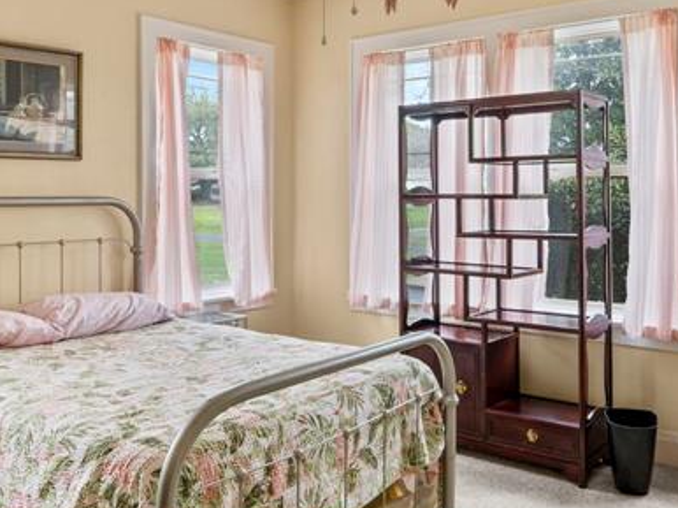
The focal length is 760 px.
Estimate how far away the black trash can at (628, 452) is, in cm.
341.0
